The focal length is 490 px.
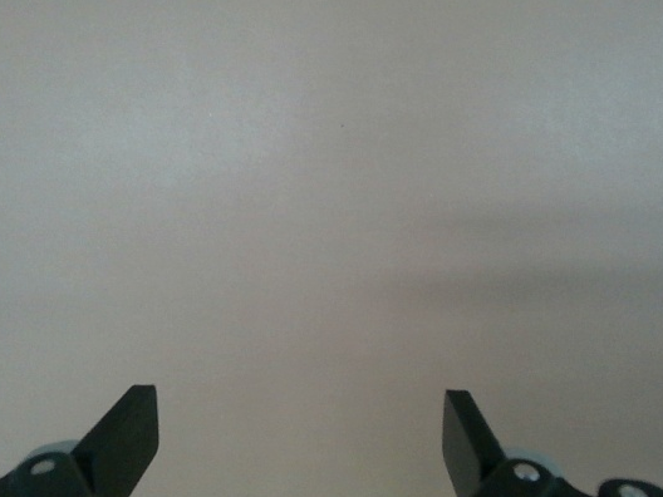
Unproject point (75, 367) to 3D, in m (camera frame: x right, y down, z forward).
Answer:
(-0.351, 0.163, 0.669)

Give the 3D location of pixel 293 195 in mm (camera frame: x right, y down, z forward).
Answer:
(-49, -69, 627)

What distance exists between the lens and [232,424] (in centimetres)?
67.8

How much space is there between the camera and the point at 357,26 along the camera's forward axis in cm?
59.2

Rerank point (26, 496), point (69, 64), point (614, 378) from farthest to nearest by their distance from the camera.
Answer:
point (614, 378) → point (69, 64) → point (26, 496)

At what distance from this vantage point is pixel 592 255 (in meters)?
0.631

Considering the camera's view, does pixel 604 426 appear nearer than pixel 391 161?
No

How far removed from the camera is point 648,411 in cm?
66.1

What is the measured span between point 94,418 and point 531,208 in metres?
0.657

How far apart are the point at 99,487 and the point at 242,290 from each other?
1.735ft

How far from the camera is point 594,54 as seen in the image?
59.2 centimetres

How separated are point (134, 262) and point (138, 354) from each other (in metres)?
0.127

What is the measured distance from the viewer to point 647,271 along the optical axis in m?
0.633

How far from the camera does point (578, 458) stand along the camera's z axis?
0.674 metres

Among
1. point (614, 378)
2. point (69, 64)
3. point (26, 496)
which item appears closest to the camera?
point (26, 496)

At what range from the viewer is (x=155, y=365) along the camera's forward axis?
667mm

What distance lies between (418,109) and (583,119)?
20.8 centimetres

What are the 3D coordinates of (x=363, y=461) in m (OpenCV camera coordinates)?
(0.044, 0.295, 0.682)

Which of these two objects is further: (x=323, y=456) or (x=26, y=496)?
(x=323, y=456)

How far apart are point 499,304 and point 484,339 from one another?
5.1cm

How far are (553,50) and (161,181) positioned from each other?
521 millimetres

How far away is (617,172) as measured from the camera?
614 mm
